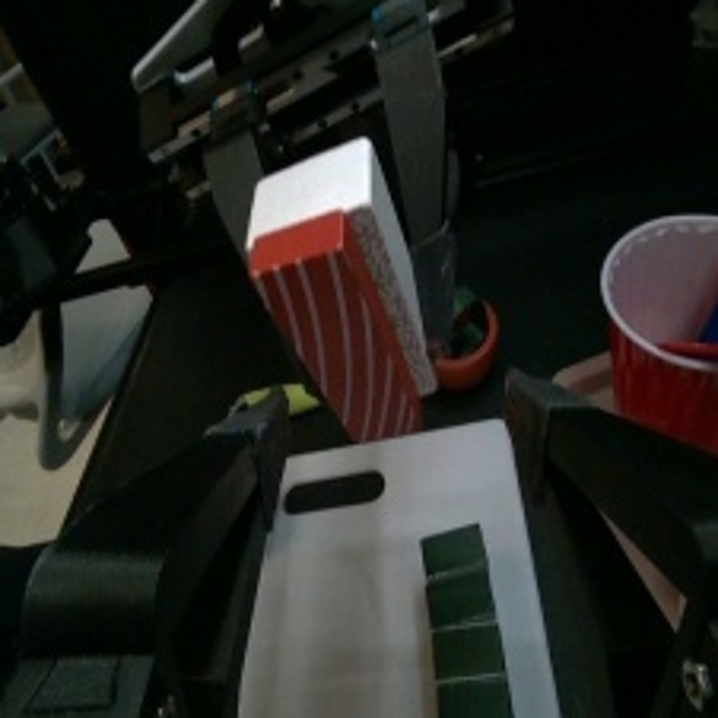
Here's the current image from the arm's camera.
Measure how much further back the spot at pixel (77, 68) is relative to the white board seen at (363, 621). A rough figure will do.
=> 36 cm.
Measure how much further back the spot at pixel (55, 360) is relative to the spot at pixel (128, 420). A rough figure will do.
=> 30 cm.
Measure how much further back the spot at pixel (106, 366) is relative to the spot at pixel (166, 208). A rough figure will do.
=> 20 cm.
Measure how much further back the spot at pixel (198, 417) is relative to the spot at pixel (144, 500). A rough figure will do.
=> 39 cm.
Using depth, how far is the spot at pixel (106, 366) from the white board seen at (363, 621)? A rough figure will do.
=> 80 cm.
